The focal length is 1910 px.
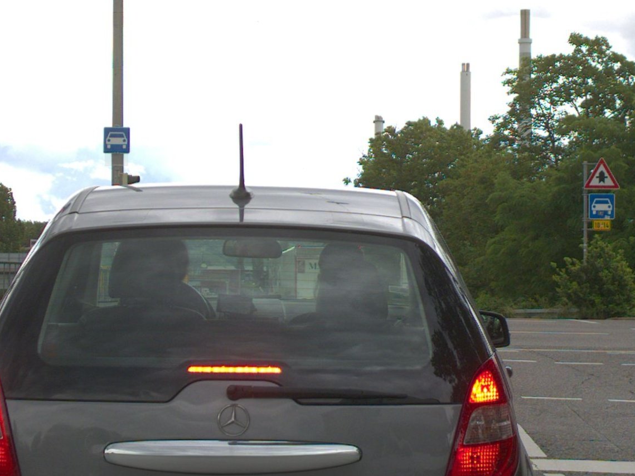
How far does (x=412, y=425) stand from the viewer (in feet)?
16.9

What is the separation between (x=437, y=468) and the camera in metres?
5.10

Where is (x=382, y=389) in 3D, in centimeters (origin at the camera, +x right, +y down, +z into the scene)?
(17, 40, 512)

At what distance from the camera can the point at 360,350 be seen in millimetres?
5572

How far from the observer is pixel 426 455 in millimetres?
5123

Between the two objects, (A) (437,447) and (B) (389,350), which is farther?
(B) (389,350)

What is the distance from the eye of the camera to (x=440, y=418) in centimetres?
512

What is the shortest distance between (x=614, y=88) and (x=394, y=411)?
67.6 metres

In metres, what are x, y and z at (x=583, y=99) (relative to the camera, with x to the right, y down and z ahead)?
(10.09, -5.21, 72.31)

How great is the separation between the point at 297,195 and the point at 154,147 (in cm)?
3752

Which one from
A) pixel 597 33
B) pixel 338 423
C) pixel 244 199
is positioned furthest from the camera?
pixel 597 33

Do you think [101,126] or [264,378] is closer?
[264,378]

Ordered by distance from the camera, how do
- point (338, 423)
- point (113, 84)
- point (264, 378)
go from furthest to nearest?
point (113, 84)
point (264, 378)
point (338, 423)

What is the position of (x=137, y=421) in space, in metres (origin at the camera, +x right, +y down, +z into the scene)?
(-0.48, 0.49, 5.10)

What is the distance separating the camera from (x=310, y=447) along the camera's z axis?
5.08 metres

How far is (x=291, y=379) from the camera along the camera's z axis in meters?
5.51

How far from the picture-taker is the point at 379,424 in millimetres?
4988

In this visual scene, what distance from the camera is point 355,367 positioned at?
5.10 metres

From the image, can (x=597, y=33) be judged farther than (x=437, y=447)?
Yes

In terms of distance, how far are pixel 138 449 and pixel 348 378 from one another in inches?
27.2

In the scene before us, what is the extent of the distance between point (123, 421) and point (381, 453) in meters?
0.69

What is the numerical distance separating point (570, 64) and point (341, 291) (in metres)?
69.5

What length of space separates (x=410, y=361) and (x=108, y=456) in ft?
2.76
